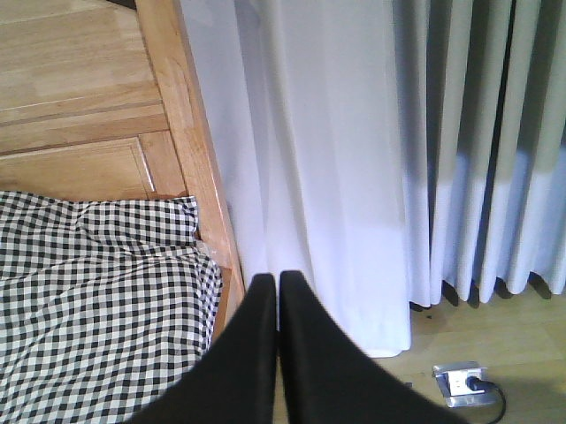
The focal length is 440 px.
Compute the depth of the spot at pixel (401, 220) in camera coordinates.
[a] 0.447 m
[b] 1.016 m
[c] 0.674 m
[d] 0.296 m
b
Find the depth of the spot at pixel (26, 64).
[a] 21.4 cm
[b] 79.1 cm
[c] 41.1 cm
b
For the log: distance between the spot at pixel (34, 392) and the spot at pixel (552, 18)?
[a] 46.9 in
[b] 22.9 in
a
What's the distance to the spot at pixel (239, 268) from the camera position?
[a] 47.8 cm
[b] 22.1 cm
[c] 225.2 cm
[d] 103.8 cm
d
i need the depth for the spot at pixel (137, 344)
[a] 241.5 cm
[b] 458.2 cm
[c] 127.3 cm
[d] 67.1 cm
d
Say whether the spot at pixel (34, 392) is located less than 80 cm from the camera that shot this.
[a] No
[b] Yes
b
